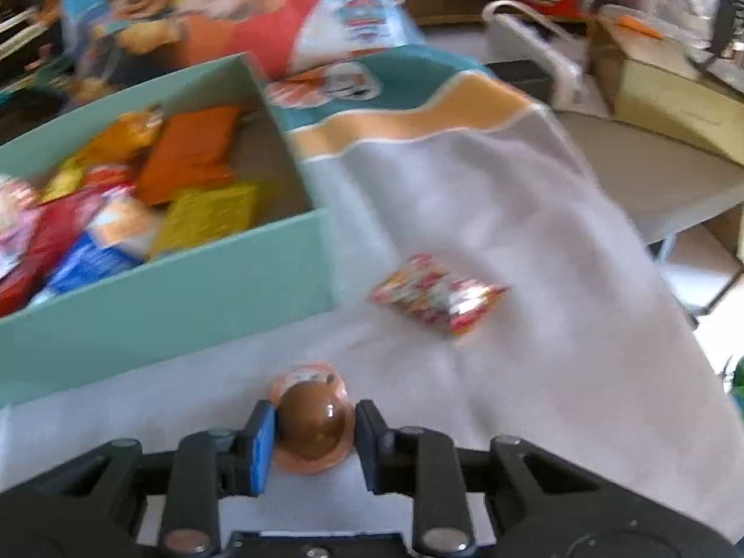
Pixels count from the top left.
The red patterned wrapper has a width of 26mm.
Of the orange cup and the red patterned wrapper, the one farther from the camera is the red patterned wrapper.
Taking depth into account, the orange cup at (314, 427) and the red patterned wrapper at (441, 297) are 98mm apart.
